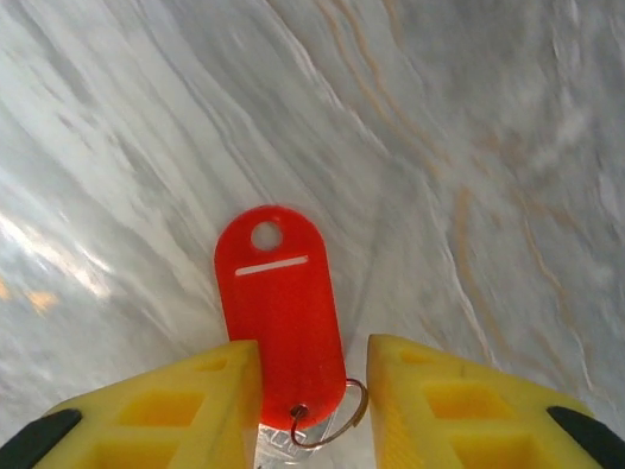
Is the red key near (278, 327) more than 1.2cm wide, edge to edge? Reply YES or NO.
YES.
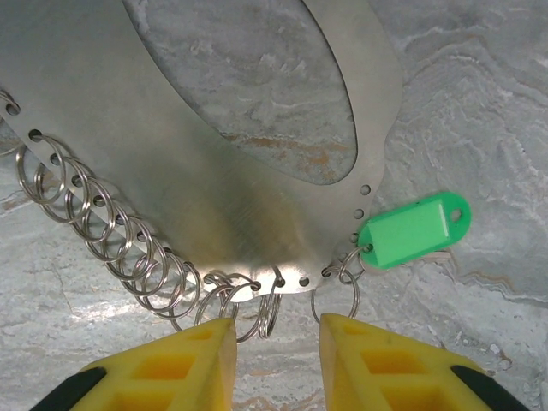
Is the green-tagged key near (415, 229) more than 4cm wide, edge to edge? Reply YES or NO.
NO.
